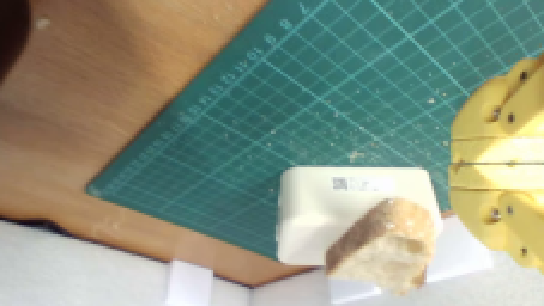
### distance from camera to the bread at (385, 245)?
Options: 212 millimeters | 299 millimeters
299 millimeters

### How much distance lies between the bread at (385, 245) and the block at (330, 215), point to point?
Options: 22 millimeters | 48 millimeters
48 millimeters

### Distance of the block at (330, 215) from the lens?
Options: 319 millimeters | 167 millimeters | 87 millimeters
319 millimeters

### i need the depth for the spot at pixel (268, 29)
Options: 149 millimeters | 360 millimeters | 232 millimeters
232 millimeters

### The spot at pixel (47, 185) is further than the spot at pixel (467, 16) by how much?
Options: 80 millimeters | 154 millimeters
154 millimeters

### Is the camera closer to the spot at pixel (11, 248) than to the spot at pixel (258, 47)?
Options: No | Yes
No

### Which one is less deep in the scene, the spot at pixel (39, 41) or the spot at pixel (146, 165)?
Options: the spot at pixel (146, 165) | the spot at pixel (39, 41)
the spot at pixel (39, 41)

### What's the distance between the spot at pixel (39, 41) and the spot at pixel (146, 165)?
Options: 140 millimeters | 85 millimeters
140 millimeters

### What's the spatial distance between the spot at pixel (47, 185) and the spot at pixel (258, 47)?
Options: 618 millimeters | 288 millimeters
288 millimeters

